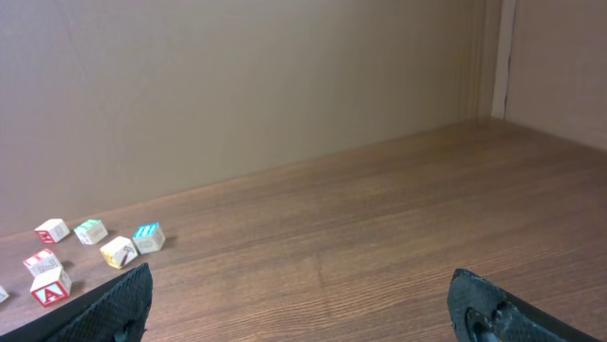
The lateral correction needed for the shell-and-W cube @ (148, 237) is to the left.
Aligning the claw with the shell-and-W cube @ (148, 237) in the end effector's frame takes 8.7 inches left and 7.9 inches down.
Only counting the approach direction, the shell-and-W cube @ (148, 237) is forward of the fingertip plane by 11.3 inches.
